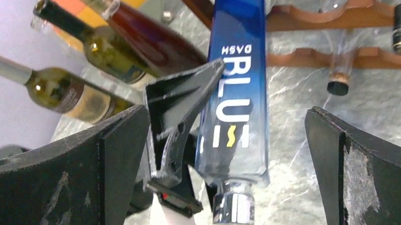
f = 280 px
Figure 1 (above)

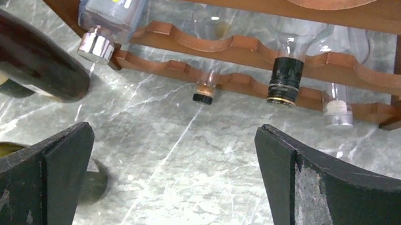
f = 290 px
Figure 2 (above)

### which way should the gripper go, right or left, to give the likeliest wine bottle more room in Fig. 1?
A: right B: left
A

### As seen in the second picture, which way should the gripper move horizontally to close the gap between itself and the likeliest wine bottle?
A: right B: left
B

